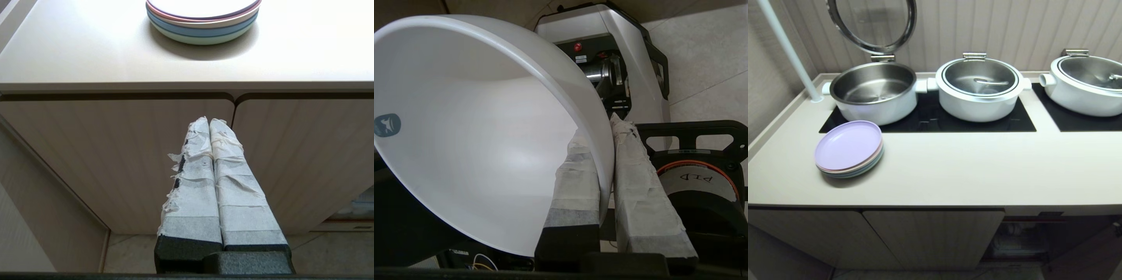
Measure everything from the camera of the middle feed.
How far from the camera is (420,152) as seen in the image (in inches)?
7.42

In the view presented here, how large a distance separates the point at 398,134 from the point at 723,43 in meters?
1.115

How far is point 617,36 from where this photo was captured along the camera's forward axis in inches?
32.75

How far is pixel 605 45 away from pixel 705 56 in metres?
0.443

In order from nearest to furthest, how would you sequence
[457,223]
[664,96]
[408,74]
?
1. [408,74]
2. [457,223]
3. [664,96]

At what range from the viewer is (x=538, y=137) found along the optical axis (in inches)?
7.74

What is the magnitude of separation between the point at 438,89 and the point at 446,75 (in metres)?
0.013

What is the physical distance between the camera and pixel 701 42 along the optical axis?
0.947 meters

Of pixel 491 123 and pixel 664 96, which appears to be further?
pixel 664 96

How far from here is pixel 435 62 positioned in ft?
0.519

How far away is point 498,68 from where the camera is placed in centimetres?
17.0

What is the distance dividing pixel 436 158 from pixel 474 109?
46 millimetres

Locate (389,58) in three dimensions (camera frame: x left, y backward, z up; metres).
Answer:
(0.091, -0.142, 0.044)

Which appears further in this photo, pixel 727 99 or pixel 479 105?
pixel 727 99

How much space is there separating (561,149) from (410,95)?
4.16 inches

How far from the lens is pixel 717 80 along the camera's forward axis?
99.5 centimetres

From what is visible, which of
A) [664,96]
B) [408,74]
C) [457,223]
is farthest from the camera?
[664,96]

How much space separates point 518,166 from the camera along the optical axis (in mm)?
204

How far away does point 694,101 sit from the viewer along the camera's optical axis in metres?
1.075

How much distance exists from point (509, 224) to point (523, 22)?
120.3 cm

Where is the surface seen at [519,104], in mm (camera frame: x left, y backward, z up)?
(30, -191, 26)

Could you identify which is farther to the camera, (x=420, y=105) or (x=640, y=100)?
(x=640, y=100)

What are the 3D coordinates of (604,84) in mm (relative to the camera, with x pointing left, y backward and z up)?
(-171, -971, 218)
